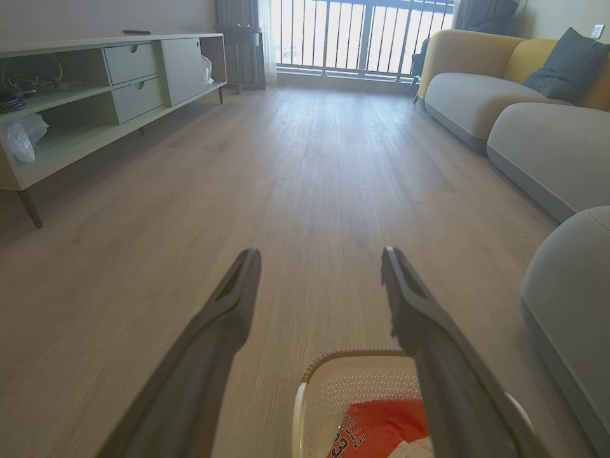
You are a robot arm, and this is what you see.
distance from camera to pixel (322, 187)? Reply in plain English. Estimated at 1.33 metres.
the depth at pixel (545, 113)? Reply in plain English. About 1.21 metres from the camera.
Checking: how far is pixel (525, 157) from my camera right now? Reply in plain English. Roughly 1.26 metres.
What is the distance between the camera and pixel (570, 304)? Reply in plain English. It's roughly 0.51 metres from the lens.
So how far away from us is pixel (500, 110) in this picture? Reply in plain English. Close to 1.58 metres.
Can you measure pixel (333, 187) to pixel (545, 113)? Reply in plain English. Estimated: 0.96 metres.
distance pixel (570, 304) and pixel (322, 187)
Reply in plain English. Close to 0.97 metres.
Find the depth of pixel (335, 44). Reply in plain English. Its depth is about 3.38 metres.
